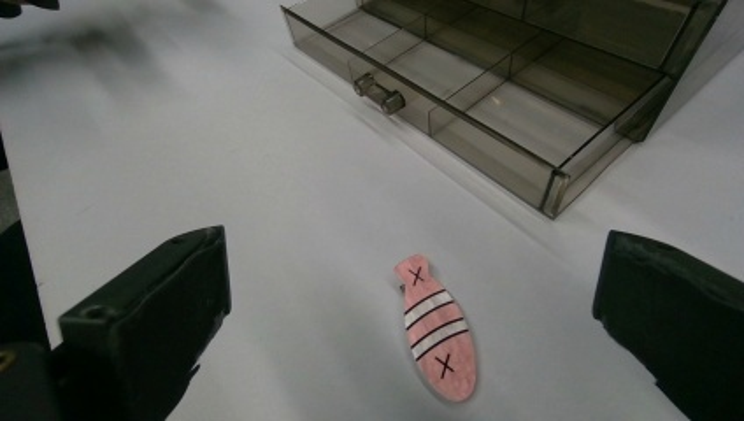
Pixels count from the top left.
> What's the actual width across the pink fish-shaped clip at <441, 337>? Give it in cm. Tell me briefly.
The real-world width of the pink fish-shaped clip at <441, 337> is close to 2.3 centimetres.
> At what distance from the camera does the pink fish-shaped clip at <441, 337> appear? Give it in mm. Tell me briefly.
The pink fish-shaped clip at <441, 337> is at a depth of 147 millimetres.
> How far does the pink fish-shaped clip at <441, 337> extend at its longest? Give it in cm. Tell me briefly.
The actual length of the pink fish-shaped clip at <441, 337> is close to 5.7 centimetres.
